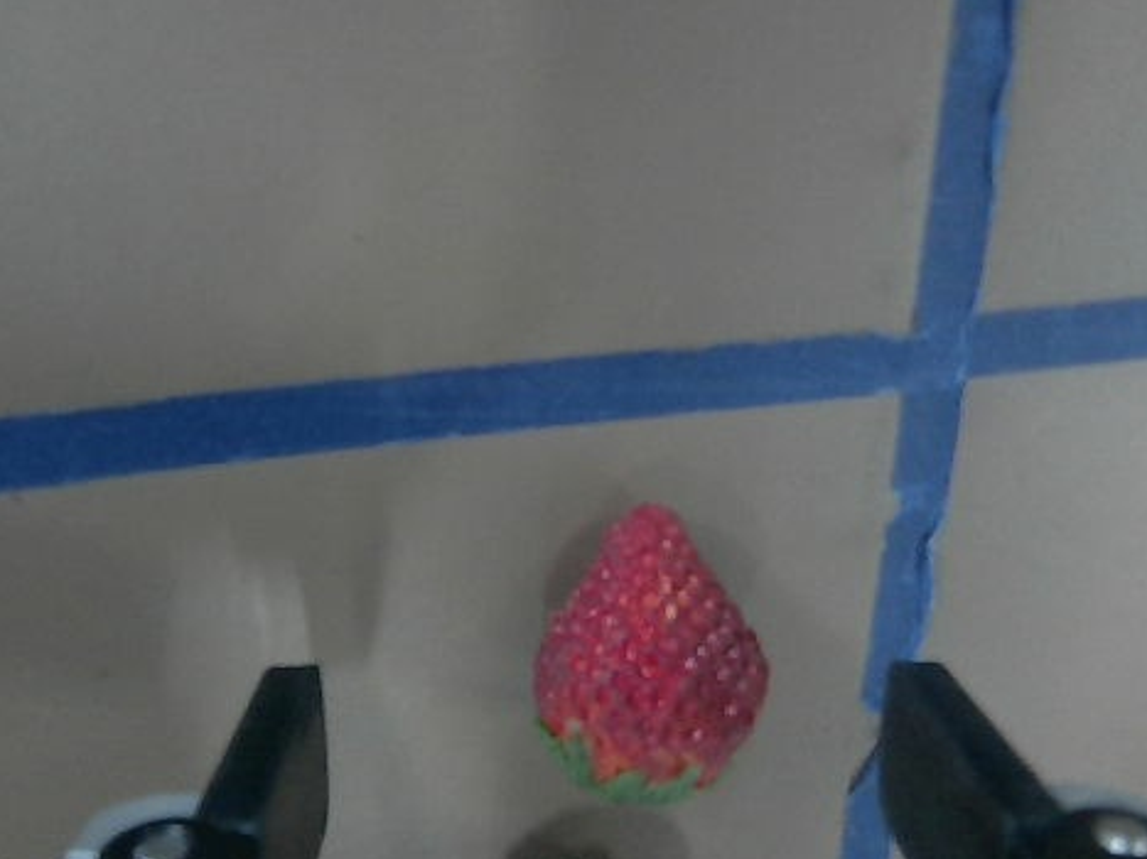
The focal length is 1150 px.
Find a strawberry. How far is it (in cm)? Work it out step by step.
Pixel: (652, 668)
Opposite edges: (582, 581), (712, 778)
Size in the image = sqrt((712 - 582)^2 + (778 - 581)^2) = 236 px
True size ≈ 3.1 cm
Distance from the camera = focal length * true size / size in the image = 1150 * 3.1 / 236 = 15.1 cm
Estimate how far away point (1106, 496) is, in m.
0.180
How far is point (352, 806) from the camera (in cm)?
17.3
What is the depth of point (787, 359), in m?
0.158
